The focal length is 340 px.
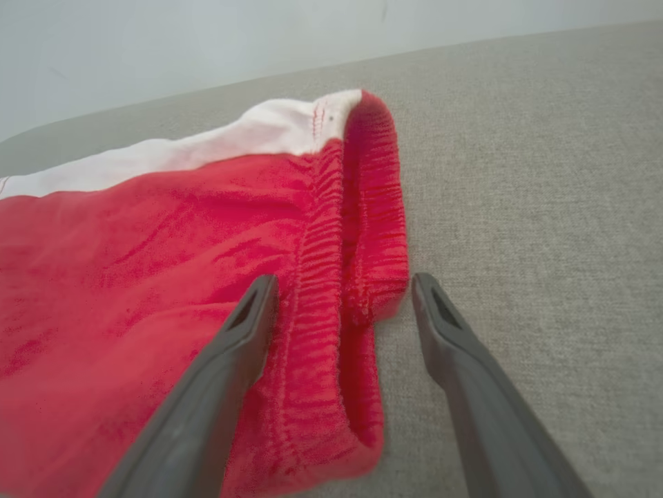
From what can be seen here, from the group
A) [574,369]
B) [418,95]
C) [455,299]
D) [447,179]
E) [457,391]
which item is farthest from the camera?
[418,95]

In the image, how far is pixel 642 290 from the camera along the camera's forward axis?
9.9cm

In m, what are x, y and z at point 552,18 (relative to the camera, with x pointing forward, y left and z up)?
(0.362, -0.255, 0.267)

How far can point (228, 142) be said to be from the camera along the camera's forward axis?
5.79 inches

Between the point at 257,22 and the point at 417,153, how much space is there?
0.404m

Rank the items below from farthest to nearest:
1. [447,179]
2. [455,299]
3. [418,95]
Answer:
[418,95] → [447,179] → [455,299]

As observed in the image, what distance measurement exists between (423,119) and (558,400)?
0.151 m

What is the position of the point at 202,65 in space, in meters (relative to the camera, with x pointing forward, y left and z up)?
(0.512, 0.193, 0.275)

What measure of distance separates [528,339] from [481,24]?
432 mm

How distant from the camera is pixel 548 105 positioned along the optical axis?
6.66 inches

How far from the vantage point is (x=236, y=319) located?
0.288 feet

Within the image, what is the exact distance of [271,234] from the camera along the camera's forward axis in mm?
124

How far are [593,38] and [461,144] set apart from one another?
167mm

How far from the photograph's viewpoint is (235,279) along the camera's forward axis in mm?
119

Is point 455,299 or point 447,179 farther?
point 447,179

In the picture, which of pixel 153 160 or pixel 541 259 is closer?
pixel 541 259

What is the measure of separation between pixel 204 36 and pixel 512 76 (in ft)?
1.464

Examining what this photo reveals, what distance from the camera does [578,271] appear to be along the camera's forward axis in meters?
0.108

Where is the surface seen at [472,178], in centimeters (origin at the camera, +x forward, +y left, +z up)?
(14.6, -6.2, 3.1)

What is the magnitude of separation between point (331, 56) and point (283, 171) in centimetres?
40.2

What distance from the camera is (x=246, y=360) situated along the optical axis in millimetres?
81

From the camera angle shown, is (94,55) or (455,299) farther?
(94,55)

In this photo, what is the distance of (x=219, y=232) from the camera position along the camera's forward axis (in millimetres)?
136
